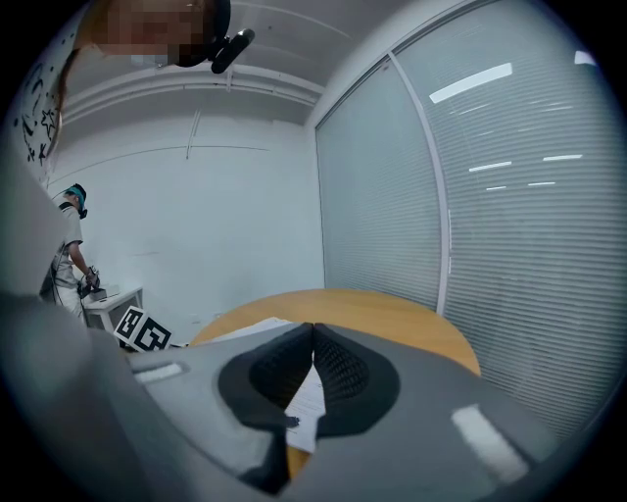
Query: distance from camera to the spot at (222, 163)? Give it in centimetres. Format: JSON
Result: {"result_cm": 130.0}
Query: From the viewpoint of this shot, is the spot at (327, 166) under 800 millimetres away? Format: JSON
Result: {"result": false}
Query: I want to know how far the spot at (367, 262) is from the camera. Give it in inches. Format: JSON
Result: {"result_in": 40.2}
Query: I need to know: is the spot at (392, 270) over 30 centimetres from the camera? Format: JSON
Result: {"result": true}
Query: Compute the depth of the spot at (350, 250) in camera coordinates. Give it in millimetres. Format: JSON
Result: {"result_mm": 1179}
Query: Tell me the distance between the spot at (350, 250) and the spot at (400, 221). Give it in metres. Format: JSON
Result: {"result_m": 0.481}
